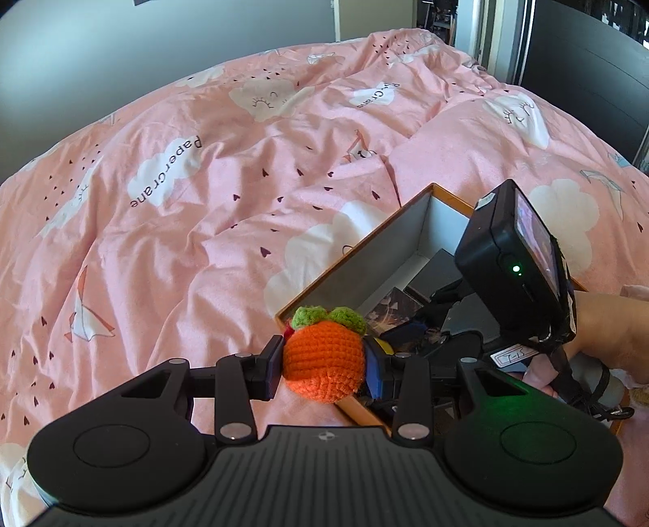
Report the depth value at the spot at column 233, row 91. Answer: 0.602 m.
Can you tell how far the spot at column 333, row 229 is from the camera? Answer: 0.383 m.
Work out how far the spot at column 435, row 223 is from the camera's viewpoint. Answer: 0.334 m.
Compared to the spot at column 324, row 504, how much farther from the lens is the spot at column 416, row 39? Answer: 0.866 m.
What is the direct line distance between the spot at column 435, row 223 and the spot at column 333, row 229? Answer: 0.128 m.
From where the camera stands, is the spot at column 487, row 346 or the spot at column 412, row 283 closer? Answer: The spot at column 487, row 346.
